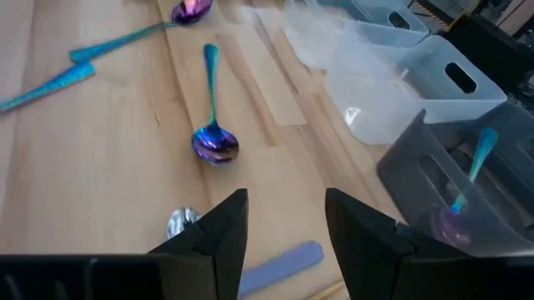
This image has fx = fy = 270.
Say how far the tool tip is from the lilac handle at 284,266. Give it in centimeters. Leave out the unit.
11.9

What's the depth of the silver spoon bowl at 180,221 in this frame, in centimeters? Leave out the unit.
19.3

Teleop check — nudging the hand 20 centimeters forward, would it still be short of the dark grey bin at 434,180? Return a boolean.
False

Robot, how far up or down in your own frame do you need to shift to line up with the silver spoon bowl at 180,221, in centimeters? Leave out the unit. Positive means up.
-5.9

In the photo, does the silver spoon bowl at 180,221 appear to the left of the hand? Return a boolean.
True

How much left-right adjustment before the fingers are lined up with the dark grey bin at 434,180, in centimeters? Leave out the unit. Use signs: + is right.
+14.1

